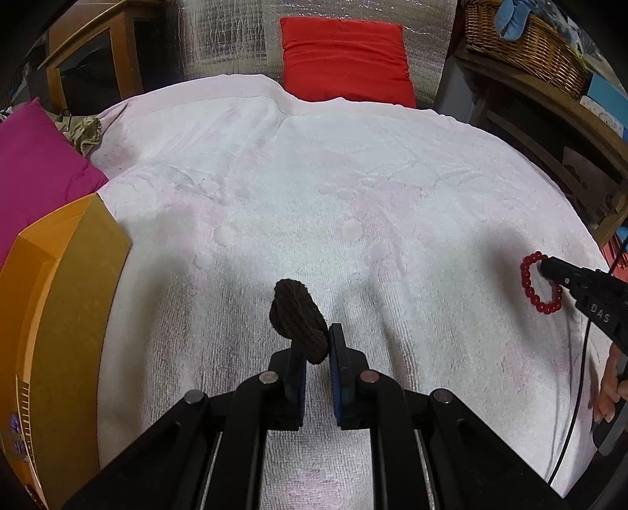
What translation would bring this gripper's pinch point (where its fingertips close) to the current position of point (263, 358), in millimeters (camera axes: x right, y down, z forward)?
(-29, 18, 2)

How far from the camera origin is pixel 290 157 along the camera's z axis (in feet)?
0.837

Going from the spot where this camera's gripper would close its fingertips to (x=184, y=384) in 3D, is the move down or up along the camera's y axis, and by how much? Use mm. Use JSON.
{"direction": "down", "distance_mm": 33}

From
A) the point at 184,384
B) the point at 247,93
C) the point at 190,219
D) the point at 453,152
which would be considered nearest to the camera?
the point at 184,384

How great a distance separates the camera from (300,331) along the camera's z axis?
9.3 cm

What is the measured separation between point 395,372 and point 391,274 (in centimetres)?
6.8

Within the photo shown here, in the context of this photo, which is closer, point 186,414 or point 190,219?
point 186,414

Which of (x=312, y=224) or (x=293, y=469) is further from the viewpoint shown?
(x=312, y=224)

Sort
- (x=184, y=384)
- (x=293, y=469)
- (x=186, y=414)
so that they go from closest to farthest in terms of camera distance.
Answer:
(x=186, y=414), (x=293, y=469), (x=184, y=384)

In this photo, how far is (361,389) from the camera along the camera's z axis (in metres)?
0.074

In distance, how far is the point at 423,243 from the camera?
180 millimetres

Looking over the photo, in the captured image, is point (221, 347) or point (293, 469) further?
point (221, 347)

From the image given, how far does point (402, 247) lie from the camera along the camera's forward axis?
17.7cm

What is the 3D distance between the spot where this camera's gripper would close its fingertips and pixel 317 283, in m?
0.040

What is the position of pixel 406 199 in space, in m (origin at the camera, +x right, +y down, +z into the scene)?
(0.087, -0.066, 0.208)

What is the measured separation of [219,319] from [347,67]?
0.721m

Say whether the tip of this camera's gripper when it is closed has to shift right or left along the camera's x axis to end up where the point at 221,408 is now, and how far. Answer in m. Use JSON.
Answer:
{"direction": "left", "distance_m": 0.031}

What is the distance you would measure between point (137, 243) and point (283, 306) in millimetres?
175

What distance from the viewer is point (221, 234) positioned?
7.24 inches

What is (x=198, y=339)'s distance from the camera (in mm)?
134

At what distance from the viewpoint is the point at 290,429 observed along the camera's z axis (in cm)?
6.5

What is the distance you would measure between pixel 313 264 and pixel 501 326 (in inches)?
6.06

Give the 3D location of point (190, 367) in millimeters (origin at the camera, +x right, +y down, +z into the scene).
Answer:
(-73, 59, 123)

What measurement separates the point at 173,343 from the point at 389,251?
0.542 ft

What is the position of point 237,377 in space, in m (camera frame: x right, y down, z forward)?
(-0.043, 0.062, 0.123)

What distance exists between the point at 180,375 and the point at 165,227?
0.133 m

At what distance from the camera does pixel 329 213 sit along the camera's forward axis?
0.643 feet
